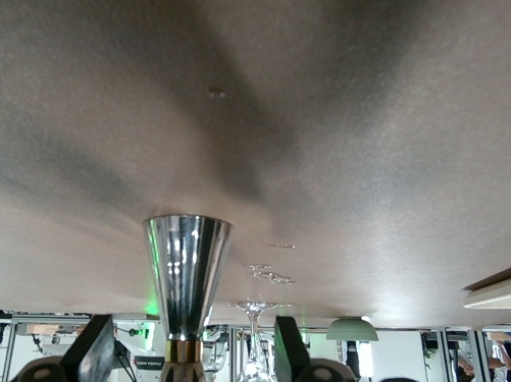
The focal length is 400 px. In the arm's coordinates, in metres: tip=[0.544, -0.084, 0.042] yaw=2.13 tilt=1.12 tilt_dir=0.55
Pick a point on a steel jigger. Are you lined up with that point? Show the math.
Steel jigger: pixel (186, 255)
Going straight down, the gripper lands at: (192, 348)
Error right in the image: about -0.002 m
Error up in the image: about 0.012 m
Image right, in the arm's axes = (cos(yaw), sin(yaw)) = (cos(2.13), sin(2.13)) = (-0.531, 0.848)
Image up, in the arm's axes = (-sin(yaw), cos(yaw)) = (-0.848, -0.531)
Move = error right * image right + error up * image up = -0.002 * (-0.531, 0.848) + 0.012 * (-0.848, -0.531) = (-0.009, -0.008) m
Target = tip + move = (0.544, -0.084) + (-0.009, -0.008) = (0.535, -0.092) m
Length of the move = sqrt((-0.009)^2 + (-0.008)^2) = 0.012 m
Lined up (within 0.02 m)? 0.012 < 0.02, so yes
